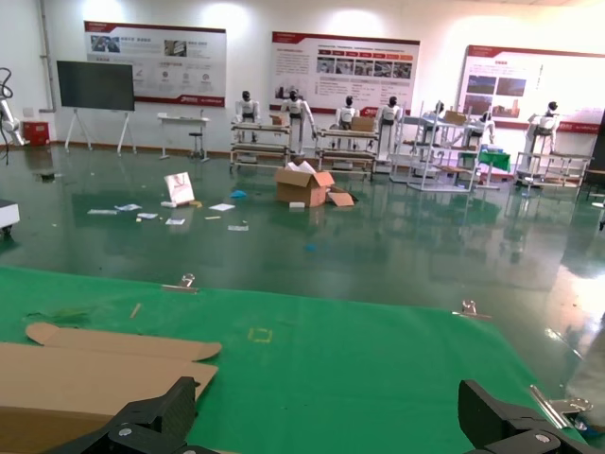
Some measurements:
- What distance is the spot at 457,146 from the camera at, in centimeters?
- 682.3 cm
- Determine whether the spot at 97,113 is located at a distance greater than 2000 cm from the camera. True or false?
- false
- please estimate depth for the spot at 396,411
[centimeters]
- 48.3 cm
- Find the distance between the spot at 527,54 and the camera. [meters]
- 6.922 m
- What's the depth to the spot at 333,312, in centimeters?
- 72.4 cm
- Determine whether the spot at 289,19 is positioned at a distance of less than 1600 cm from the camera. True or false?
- true
